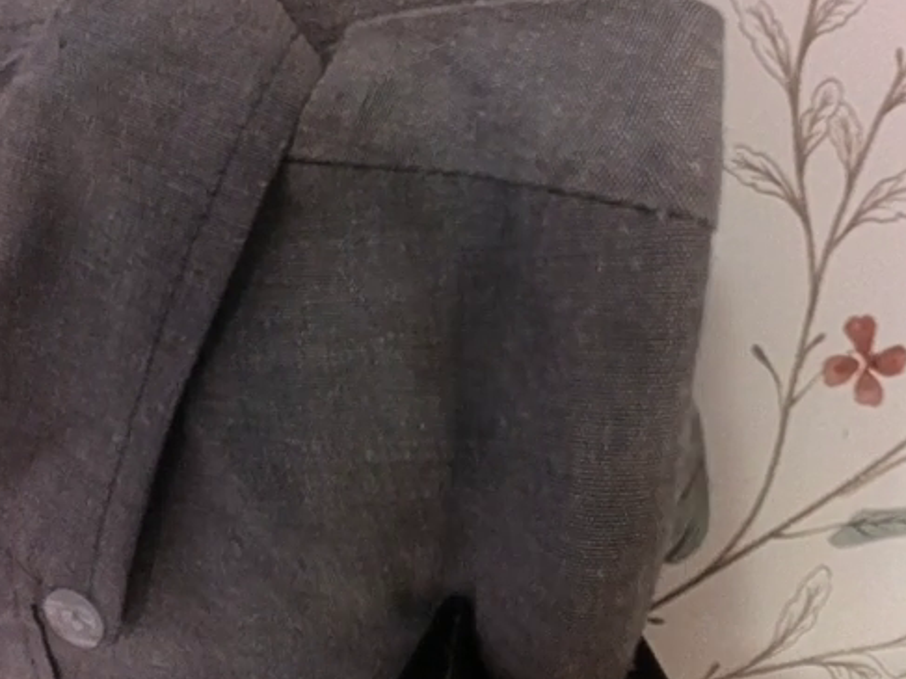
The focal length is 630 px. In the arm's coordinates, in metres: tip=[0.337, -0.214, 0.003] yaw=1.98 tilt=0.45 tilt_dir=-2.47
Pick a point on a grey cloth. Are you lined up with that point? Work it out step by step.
Grey cloth: at (332, 177)
Going straight down, the gripper lands at: (532, 621)
Offset right in the image ≈ -0.024 m
Offset up in the image ≈ 0.068 m
Image right, in the arm's axes = (cos(yaw), sin(yaw)) = (cos(1.98), sin(1.98)) = (-0.398, 0.917)
Image up, in the arm's axes = (-sin(yaw), cos(yaw)) = (-0.917, -0.398)
Move = offset right × image right + offset up × image up = -0.024 × (-0.398, 0.917) + 0.068 × (-0.917, -0.398) = (-0.053, -0.049) m
New position = tip + move = (0.337, -0.214) + (-0.053, -0.049) = (0.284, -0.263) m
Length of the move = √((-0.053)² + (-0.049)²) = 0.072 m
Lined up (within 0.02 m)? 0.072 ≥ 0.02, so no
